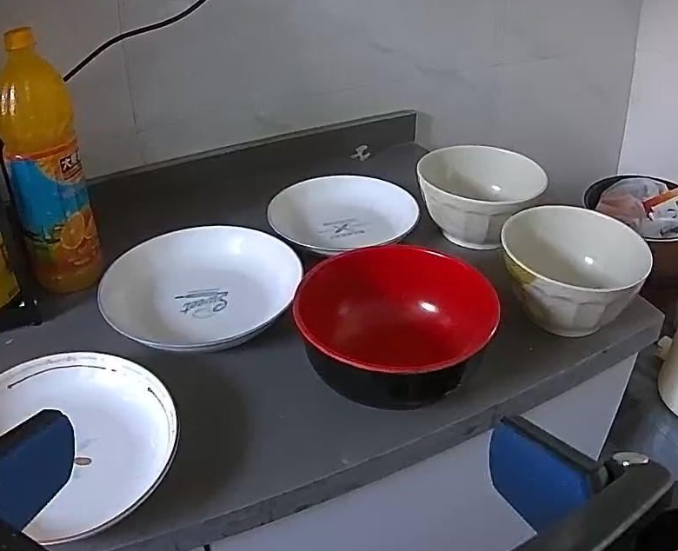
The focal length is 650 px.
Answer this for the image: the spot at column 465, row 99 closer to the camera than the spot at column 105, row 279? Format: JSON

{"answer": false}

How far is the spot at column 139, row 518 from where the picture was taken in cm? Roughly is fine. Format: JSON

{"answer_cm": 44}

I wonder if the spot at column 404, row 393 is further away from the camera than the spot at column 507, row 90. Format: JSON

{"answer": false}

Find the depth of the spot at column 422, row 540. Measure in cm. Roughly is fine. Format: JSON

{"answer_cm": 61}

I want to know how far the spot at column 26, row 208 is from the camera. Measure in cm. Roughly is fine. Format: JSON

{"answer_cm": 60}

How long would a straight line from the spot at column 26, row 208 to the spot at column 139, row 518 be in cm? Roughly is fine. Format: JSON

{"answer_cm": 34}

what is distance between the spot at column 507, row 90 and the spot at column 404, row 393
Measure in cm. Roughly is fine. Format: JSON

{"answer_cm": 73}

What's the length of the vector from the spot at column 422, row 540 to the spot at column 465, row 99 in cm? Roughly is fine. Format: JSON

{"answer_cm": 69}

